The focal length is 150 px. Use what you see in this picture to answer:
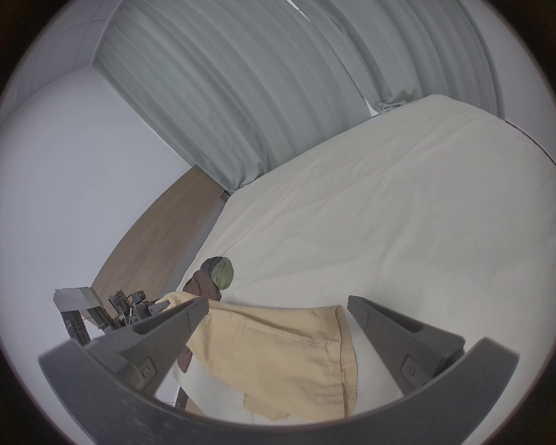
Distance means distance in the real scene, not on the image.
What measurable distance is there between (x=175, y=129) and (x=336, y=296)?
1.647m

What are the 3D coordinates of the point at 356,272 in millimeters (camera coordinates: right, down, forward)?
(172, 108, 298)

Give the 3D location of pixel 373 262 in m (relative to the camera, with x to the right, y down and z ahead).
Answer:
(0.206, 0.085, 0.284)

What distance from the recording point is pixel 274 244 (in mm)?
547

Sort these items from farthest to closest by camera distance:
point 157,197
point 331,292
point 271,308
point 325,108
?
point 157,197, point 325,108, point 271,308, point 331,292

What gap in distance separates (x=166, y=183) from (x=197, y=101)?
2.403 ft

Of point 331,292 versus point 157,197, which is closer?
point 331,292

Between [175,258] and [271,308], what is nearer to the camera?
[271,308]

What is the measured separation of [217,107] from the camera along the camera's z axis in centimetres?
92.0

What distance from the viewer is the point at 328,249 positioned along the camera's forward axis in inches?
15.19

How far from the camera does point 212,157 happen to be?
125.0cm

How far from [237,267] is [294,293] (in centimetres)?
32.0

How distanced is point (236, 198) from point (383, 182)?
44.94 inches

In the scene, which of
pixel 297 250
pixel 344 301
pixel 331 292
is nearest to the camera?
pixel 344 301

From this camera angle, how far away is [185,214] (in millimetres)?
1094

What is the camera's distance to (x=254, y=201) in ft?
3.149

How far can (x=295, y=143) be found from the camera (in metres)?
1.073

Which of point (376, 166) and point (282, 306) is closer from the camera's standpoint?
point (282, 306)

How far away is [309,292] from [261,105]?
1.158 m

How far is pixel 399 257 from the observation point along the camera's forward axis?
0.251 m

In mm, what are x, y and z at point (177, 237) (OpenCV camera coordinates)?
(-741, 104, 982)

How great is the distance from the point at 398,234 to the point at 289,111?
1.024 meters

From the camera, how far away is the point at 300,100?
0.826 m
